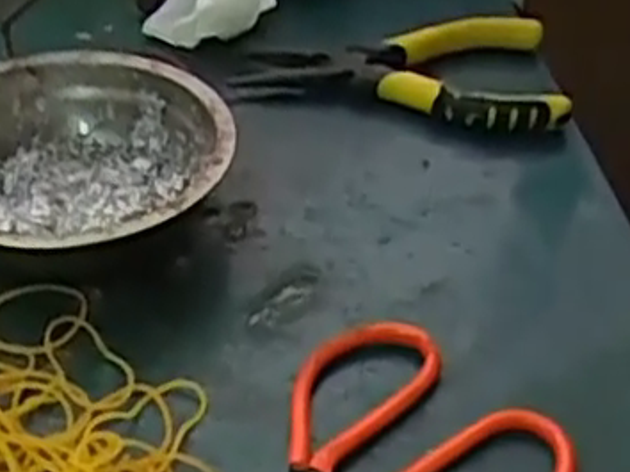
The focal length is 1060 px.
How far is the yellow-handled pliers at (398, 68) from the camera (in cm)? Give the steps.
Edge pixels: (225, 92), (561, 92)
Physical size across the view ~ 15.0 cm
Size in the image = 561 - 225 = 336 px
Distance from the camera = focal length * physical size / size in the image = 1060 * 15.0 / 336 = 47.3 cm
